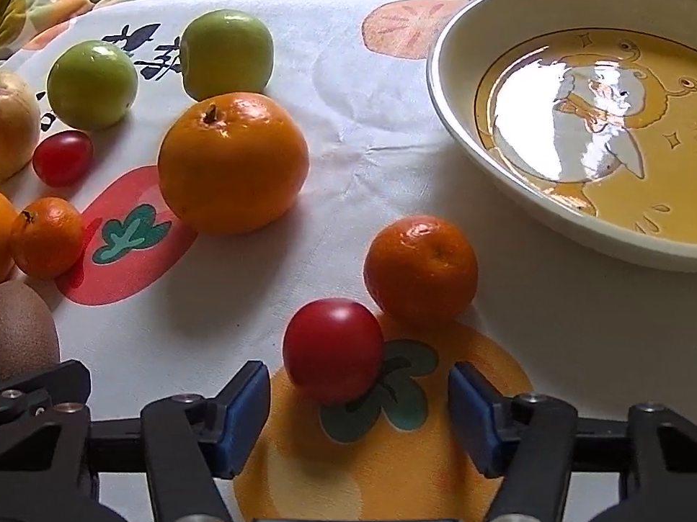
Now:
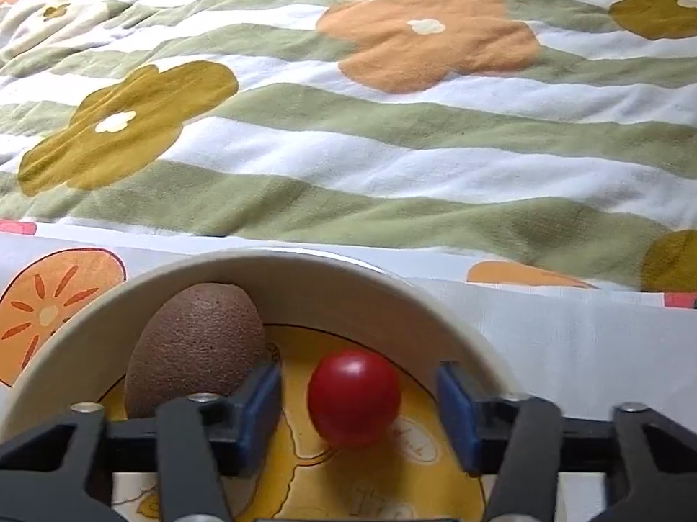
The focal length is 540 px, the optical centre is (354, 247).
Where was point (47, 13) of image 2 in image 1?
out of view
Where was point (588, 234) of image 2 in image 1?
out of view
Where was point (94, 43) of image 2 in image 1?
out of view
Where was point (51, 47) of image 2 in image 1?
out of view
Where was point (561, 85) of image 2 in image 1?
out of view
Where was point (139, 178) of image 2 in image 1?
hidden
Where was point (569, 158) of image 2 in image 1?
out of view
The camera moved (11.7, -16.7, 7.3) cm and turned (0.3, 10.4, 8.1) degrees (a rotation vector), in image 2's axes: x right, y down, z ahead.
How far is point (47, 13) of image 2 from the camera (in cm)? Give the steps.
Same point in image 1: out of view, so can't triangulate
Estimated depth ≈ 84.2 cm
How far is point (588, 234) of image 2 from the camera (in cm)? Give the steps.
Same point in image 1: out of view, so can't triangulate
Estimated depth ≈ 43.1 cm
